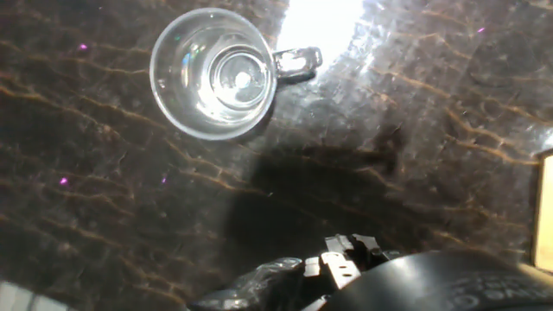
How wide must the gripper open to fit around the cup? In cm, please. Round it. approx. 9 cm
